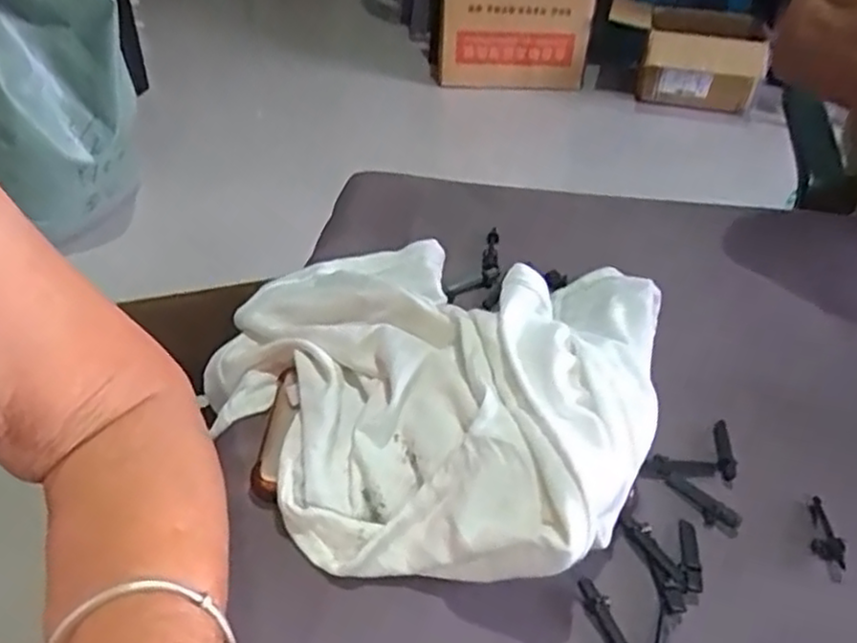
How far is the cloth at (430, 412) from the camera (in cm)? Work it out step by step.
Opposite edges: (200, 400), (657, 397)
Actual span ≈ 22.1 cm
Span in pixels = √((657 - 200)² + (400 - 397)²) = 457 px
Focal length ≈ 720 px
Distance from the camera = focal length · actual span / span in pixels = 720 · 22.1 / 457 = 34.8 cm
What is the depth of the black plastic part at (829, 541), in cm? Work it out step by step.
Opposite edges: (807, 505), (845, 571)
Actual span ≈ 3.1 cm
Span in pixels = √((845 - 807)² + (571 - 505)²) = 76 px
Distance from the camera = focal length · actual span / span in pixels = 720 · 3.1 / 76 = 29.4 cm
